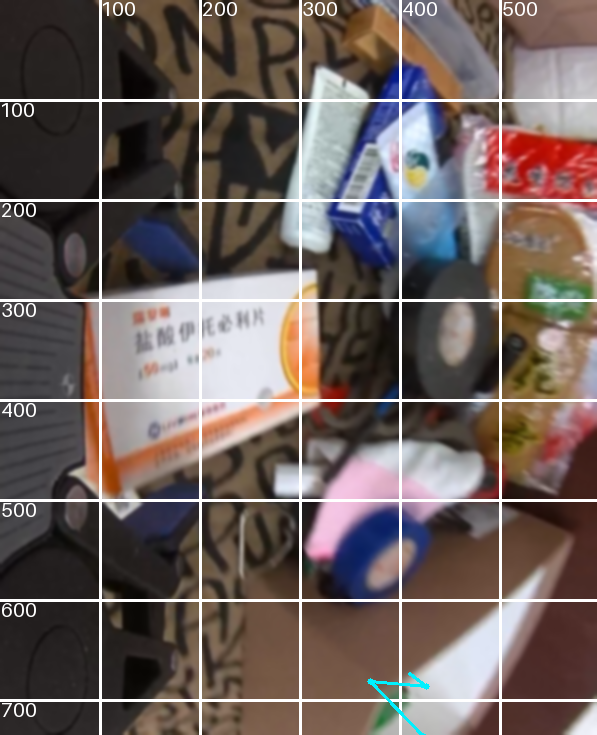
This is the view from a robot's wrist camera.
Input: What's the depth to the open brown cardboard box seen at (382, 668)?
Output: Its depth is about 16.8 centimeters.
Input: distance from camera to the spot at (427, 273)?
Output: That's 20.4 centimeters.
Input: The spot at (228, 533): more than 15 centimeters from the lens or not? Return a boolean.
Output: True
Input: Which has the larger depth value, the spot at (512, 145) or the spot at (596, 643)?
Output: The spot at (596, 643) is the farther one.
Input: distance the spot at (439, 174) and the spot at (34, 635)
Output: I get 24.3 centimeters.
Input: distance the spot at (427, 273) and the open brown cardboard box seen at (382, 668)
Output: Close to 19.7 centimeters.
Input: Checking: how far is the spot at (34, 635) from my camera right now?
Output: Its depth is about 4.5 centimeters.
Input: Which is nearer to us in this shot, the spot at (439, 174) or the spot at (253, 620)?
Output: Looks like the spot at (439, 174).
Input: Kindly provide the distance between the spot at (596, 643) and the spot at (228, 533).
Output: They're about 38.6 centimeters apart.
